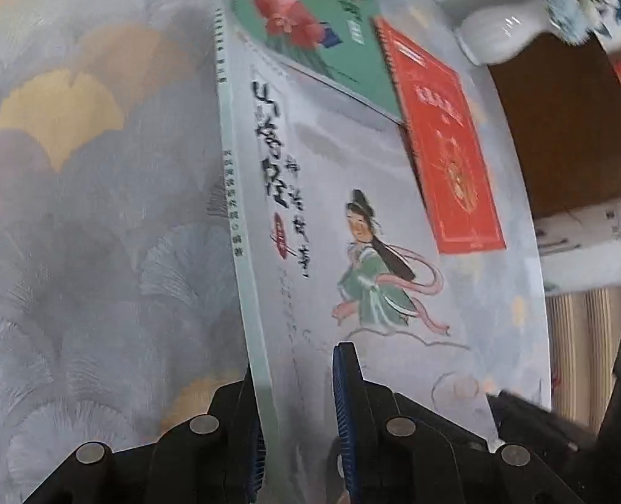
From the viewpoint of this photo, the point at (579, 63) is 46.5cm away.
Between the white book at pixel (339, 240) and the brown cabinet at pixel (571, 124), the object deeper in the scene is the brown cabinet.
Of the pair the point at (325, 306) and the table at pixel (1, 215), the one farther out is the point at (325, 306).
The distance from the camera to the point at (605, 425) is 13.0cm.
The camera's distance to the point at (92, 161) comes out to 13.0cm.
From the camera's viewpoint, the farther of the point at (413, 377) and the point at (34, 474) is the point at (413, 377).
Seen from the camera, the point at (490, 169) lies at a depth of 42.0cm.
